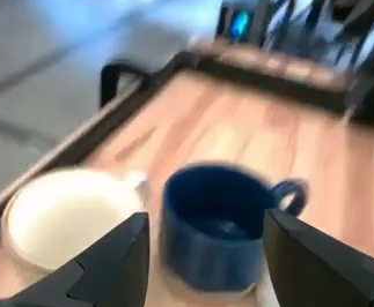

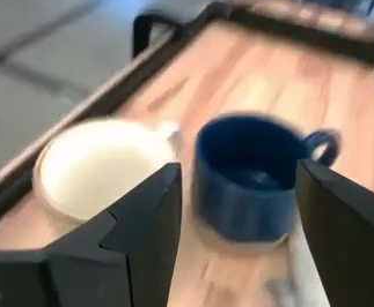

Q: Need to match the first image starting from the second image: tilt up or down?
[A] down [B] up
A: B
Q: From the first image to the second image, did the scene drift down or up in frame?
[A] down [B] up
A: B
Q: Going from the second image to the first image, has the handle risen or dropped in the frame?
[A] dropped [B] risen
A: A
